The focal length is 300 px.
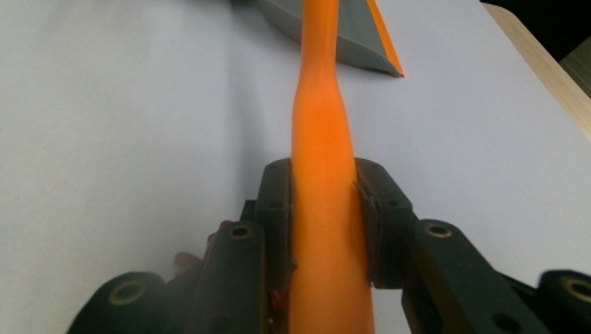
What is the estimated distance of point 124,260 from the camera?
0.136 metres

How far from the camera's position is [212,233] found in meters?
0.147

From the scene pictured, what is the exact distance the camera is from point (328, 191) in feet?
0.284

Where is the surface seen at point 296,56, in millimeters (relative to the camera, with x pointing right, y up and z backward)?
(1, 92, -254)

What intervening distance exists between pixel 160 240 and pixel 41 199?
61 mm

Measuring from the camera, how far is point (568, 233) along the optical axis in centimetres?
19.9

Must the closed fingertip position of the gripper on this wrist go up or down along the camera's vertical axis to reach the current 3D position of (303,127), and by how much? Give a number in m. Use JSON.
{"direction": "up", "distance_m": 0.019}

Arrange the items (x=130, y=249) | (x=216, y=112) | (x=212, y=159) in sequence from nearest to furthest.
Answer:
(x=130, y=249)
(x=212, y=159)
(x=216, y=112)

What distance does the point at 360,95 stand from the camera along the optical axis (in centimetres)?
24.1

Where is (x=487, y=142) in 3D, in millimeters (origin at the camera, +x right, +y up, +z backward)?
(152, 19, -239)

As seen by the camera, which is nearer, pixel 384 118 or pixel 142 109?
pixel 142 109

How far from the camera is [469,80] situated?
28.9 centimetres

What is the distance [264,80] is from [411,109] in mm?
120

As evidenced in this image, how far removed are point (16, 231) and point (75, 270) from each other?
1.34 inches

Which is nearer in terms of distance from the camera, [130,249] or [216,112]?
[130,249]

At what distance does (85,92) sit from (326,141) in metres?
0.175

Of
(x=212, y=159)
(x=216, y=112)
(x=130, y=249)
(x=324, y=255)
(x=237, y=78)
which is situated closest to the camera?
(x=324, y=255)

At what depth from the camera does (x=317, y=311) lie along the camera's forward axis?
72mm

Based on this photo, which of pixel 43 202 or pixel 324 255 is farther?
pixel 43 202

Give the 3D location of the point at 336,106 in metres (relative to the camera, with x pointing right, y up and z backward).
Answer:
(0.013, 0.019, -0.096)

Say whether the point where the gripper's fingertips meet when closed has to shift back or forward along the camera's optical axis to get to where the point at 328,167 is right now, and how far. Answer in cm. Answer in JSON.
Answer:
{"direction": "back", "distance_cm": 2.4}

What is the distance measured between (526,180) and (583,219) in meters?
0.042

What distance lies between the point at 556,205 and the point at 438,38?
0.671 feet

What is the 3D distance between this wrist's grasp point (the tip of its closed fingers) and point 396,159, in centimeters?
11.3

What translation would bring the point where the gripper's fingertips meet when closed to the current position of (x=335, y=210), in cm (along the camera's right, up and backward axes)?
(0.2, -0.6, 2.8)

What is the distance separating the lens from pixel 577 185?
22.9cm

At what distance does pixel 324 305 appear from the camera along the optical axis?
72 mm
